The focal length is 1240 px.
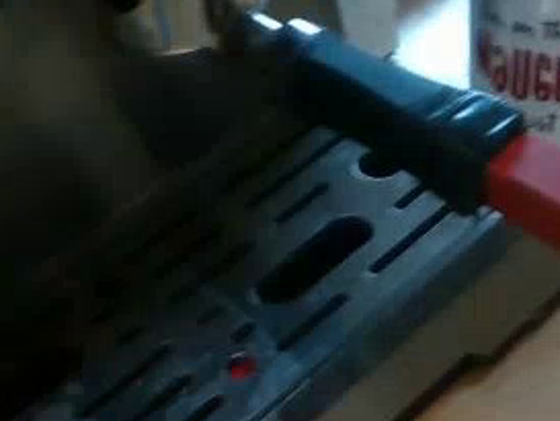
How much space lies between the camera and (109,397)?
0.418m

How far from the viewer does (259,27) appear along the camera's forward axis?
385mm

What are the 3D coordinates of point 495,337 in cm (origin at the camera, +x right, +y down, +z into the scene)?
(8.2, 4.8, 46.9)

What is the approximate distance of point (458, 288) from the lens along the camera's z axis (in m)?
0.445

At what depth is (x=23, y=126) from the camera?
441 millimetres

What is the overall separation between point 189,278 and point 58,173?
0.194 feet

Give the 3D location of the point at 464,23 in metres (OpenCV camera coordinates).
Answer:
(0.099, -0.099, 0.674)

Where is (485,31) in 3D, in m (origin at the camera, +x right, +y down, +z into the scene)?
(0.090, -0.078, 0.554)

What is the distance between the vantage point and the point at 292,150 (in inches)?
20.10

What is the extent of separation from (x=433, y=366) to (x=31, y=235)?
15.3cm

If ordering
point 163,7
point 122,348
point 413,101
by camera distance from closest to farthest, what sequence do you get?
1. point 413,101
2. point 163,7
3. point 122,348

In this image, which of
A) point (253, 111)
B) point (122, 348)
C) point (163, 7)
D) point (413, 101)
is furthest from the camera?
point (253, 111)

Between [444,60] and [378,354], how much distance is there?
0.862ft

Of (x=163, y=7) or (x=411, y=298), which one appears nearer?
(x=163, y=7)

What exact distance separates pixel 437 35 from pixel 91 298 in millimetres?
288

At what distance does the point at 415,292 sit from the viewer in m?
0.440

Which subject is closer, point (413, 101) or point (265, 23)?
point (413, 101)

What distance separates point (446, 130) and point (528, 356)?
175 mm

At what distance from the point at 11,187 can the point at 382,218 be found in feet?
0.439

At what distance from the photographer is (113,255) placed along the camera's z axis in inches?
18.61

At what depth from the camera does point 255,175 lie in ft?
1.644

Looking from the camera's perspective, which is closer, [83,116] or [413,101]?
[413,101]

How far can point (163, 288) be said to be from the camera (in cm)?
45.6
